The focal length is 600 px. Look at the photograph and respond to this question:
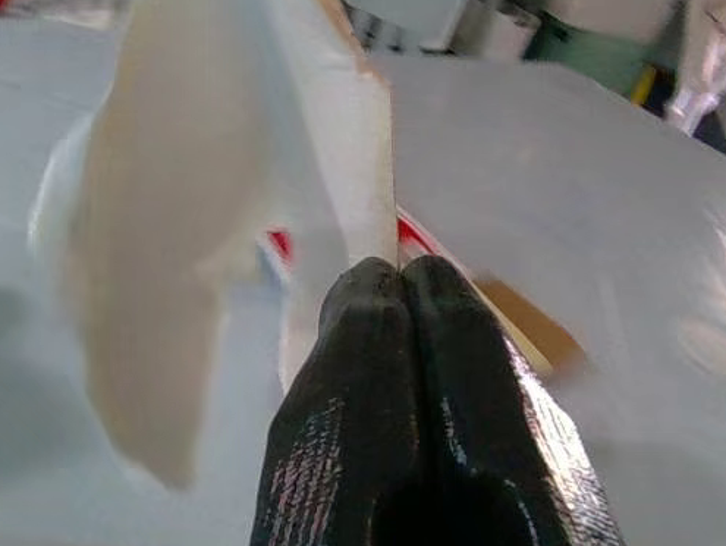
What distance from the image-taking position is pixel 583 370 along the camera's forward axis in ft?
0.882

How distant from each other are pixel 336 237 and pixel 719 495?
19.7 cm

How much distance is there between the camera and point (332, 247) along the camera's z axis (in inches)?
5.08

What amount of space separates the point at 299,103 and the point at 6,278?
13.8 centimetres

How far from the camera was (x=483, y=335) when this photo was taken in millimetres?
71

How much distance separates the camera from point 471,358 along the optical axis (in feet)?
0.219

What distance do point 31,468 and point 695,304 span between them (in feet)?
1.133

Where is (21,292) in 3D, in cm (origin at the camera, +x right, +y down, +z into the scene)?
(-11.4, 0.6, 19.6)

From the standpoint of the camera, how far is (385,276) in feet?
0.290

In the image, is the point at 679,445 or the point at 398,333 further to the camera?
the point at 679,445

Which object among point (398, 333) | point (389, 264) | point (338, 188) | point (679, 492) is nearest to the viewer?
point (398, 333)

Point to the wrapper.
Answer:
(219, 170)

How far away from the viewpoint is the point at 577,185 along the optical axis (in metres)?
0.442

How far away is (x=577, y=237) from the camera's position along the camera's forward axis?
1.231ft

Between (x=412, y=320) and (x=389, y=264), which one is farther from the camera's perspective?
(x=389, y=264)

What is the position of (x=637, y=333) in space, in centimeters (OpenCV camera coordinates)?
(13.8, 3.0, 30.7)

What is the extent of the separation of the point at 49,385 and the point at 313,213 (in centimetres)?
9.8

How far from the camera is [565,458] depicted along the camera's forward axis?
0.205 feet
